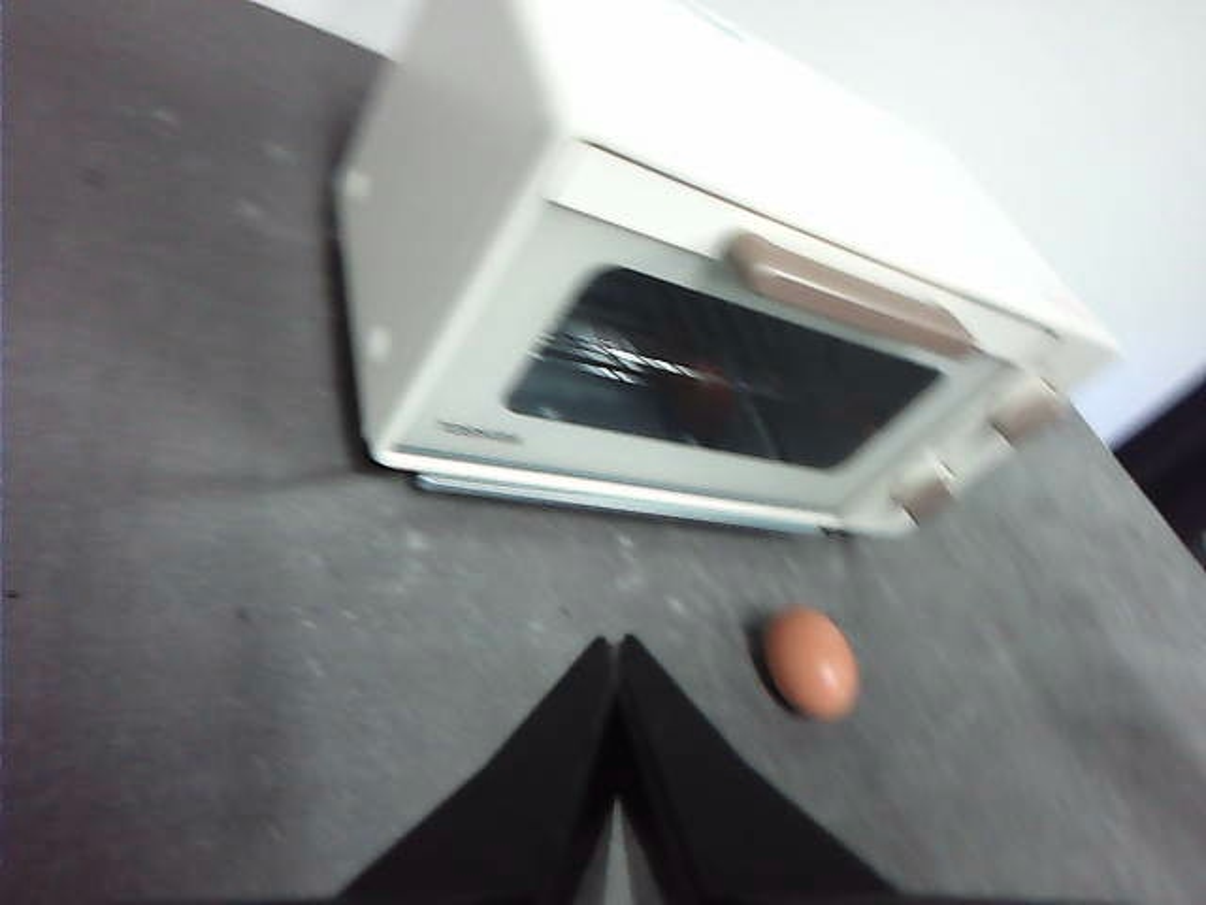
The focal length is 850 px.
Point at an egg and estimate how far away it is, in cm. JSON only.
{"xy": [813, 660], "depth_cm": 44.6}
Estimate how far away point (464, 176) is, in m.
0.331
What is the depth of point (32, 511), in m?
0.311
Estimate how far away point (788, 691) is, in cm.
44.6
